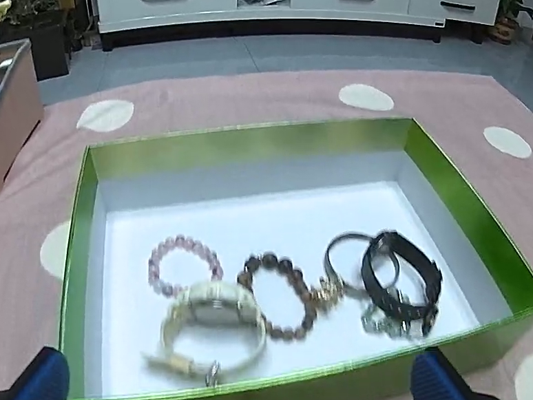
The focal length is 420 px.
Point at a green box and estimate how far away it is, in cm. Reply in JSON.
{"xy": [293, 151], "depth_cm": 34.1}
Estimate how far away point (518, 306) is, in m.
0.228
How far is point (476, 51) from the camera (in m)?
1.864
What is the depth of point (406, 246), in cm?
30.1
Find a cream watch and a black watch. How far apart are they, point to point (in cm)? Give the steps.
Cream watch: pixel (213, 303), depth ≈ 25.2 cm
Black watch: pixel (385, 244), depth ≈ 30.3 cm
Difference across the image ≈ 12.9 cm
Depth difference = 30.3 − 25.2 = 5.1 cm
Straight-line distance = √(difference across the image² + depth difference²) = √(12.9² + 5.1²) = 13.9 cm
